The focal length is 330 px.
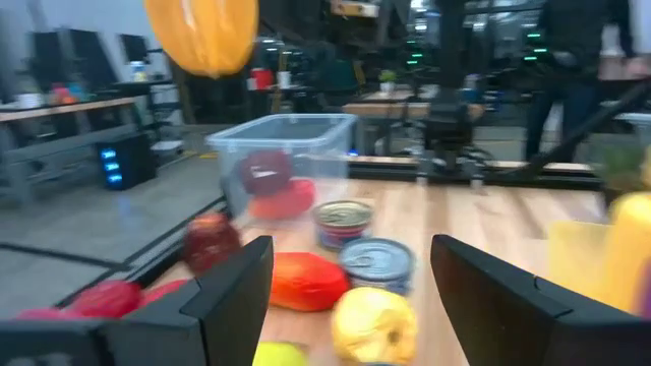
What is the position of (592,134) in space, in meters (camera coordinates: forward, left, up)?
(0.561, -0.457, 0.088)

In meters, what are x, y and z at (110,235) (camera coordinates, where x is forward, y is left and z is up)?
(2.372, 1.578, -0.359)

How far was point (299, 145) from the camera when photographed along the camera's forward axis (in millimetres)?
448

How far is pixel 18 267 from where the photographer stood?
200.8cm

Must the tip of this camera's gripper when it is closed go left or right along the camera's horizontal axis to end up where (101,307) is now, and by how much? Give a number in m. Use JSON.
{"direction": "left", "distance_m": 0.212}

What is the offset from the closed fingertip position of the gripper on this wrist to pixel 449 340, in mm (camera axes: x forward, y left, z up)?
(192, -102, -123)

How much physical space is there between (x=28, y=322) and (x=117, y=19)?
209.59 inches

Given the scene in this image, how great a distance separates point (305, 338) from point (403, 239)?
222mm

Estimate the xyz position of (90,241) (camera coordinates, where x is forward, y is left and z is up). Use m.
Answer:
(2.300, 1.677, -0.392)

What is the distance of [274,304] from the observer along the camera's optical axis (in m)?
0.352

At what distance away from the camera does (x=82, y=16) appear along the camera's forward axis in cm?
378.4

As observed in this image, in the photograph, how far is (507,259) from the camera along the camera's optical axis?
0.419 meters

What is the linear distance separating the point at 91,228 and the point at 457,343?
9.618ft

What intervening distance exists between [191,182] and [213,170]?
0.429 metres

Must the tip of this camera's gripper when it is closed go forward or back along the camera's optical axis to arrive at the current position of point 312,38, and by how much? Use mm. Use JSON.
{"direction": "forward", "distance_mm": 180}

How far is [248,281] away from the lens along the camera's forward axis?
0.077m

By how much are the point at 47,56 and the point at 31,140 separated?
949 millimetres

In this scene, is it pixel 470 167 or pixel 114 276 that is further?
pixel 114 276

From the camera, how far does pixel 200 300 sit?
6.2 cm

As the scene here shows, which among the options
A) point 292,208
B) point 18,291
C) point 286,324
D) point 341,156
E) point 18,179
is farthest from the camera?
point 18,179

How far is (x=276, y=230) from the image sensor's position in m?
0.522

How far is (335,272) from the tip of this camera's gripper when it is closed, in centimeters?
24.0

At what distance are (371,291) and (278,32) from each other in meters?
0.234

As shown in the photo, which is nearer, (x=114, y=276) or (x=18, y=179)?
(x=114, y=276)

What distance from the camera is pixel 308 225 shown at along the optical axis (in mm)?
525

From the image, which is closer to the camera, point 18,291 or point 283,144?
point 283,144

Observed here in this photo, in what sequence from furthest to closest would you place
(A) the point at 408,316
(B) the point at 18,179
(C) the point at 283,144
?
(B) the point at 18,179 → (C) the point at 283,144 → (A) the point at 408,316
